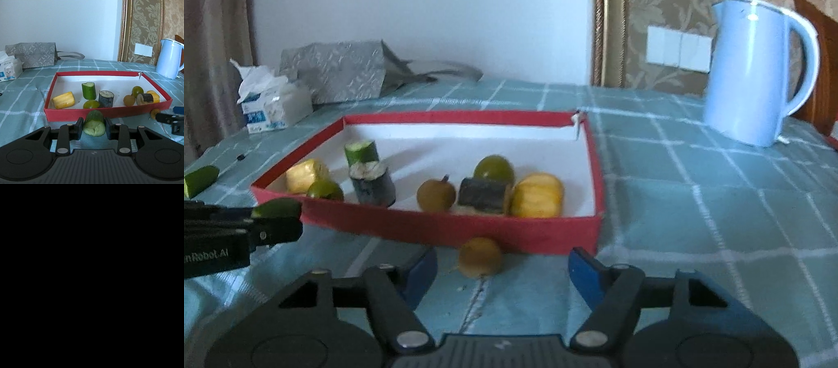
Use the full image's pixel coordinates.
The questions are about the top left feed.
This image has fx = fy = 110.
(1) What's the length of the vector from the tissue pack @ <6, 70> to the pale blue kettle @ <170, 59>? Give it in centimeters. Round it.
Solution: about 82 centimeters
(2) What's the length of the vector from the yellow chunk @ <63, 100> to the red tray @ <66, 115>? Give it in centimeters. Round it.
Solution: about 5 centimeters
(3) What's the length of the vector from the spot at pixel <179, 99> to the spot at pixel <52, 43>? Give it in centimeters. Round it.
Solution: about 59 centimeters
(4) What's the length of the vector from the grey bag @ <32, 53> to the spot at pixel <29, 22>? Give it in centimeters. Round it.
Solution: about 41 centimeters
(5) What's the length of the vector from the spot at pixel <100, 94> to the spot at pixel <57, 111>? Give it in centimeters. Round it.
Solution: about 10 centimeters
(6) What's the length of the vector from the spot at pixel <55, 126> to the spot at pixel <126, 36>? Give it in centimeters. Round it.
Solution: about 72 centimeters
